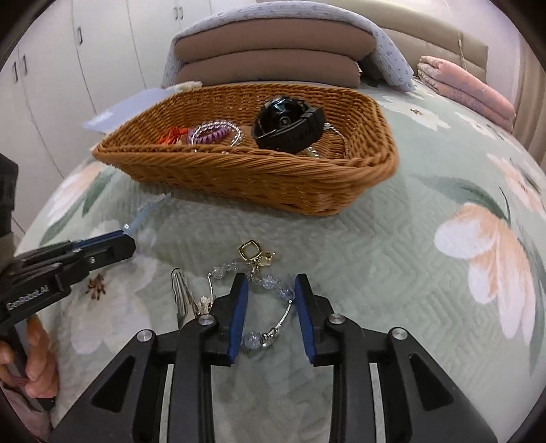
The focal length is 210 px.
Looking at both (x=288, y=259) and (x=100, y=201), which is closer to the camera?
(x=288, y=259)

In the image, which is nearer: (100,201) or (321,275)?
(321,275)

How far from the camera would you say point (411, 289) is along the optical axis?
0.11 m

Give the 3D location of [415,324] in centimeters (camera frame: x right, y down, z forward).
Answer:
(8.9, 6.1, 9.8)

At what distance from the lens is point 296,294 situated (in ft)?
0.37

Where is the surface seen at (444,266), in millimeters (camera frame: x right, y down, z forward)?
(132, 30, 118)

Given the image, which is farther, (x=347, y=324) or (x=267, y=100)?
(x=267, y=100)

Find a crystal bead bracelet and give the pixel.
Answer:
(273, 308)

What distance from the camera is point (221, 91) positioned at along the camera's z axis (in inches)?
9.66

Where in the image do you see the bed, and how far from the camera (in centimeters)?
(392, 238), 14.0 centimeters

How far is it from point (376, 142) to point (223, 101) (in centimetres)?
22.6

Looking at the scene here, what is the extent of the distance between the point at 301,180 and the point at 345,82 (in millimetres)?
550

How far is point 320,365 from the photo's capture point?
2.59 inches

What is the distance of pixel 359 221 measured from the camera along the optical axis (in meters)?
0.15

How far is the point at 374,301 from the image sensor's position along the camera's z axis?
113 millimetres

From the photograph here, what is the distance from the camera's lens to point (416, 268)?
122mm

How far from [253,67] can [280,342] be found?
2.163 feet

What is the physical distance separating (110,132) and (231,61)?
423mm

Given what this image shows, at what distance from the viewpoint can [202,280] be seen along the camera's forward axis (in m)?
0.13
